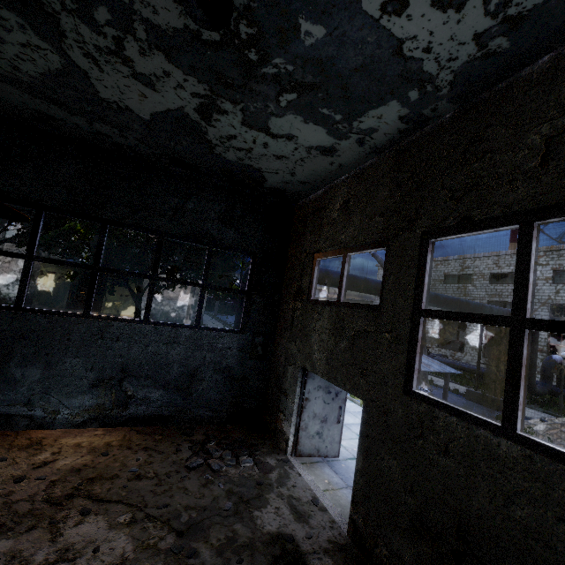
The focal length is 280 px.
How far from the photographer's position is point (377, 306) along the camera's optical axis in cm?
505

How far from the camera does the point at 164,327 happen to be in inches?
296

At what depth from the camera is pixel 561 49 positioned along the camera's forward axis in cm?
311

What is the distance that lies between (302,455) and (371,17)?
8213 millimetres

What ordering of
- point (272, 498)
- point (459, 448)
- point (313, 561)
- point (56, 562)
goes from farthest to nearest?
point (272, 498), point (313, 561), point (56, 562), point (459, 448)

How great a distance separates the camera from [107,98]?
520cm

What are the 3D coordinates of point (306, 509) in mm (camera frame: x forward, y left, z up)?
(5191, -446, -4177)

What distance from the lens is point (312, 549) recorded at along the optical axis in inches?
171

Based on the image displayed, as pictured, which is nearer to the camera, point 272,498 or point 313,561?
point 313,561

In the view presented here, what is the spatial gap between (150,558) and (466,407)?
615 inches

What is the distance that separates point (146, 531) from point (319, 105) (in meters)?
7.10

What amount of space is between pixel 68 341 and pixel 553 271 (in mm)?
30065

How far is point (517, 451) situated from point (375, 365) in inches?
83.6

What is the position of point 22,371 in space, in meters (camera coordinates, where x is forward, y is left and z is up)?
(6.34, 5.83, -1.99)

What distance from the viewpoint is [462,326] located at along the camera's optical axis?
45.2 metres

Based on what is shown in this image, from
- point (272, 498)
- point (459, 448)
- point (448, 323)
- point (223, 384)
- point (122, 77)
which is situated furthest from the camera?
point (448, 323)

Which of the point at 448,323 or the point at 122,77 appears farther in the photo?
the point at 448,323

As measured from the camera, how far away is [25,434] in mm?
6180

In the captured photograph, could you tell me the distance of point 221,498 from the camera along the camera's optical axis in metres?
5.15

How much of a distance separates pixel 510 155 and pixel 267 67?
3374mm

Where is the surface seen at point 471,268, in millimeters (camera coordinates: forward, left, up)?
(27406, -18371, 1327)

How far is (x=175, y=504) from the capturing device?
4.84 meters

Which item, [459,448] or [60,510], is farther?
[60,510]
